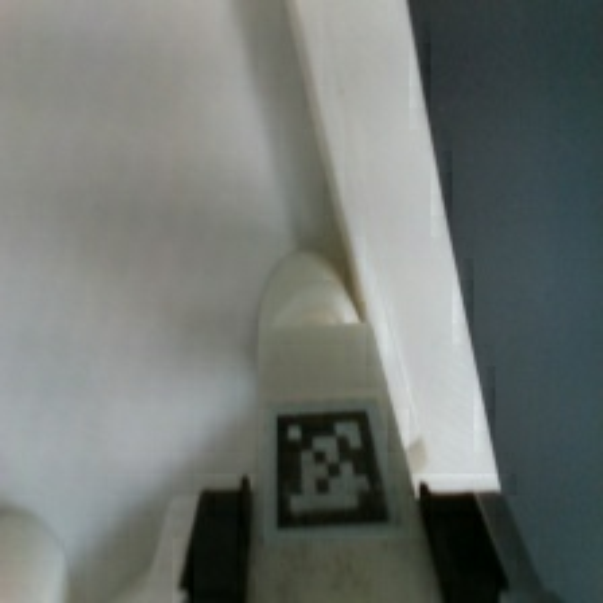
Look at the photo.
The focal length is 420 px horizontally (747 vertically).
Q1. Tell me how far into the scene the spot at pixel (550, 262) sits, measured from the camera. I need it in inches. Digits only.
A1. 6.3

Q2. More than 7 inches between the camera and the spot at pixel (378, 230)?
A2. No

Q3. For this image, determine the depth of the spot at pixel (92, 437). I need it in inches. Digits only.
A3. 5.8

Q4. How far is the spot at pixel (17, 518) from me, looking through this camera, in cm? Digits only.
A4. 14.6

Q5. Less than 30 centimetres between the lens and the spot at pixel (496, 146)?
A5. Yes

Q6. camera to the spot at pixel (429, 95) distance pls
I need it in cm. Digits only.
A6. 14.4

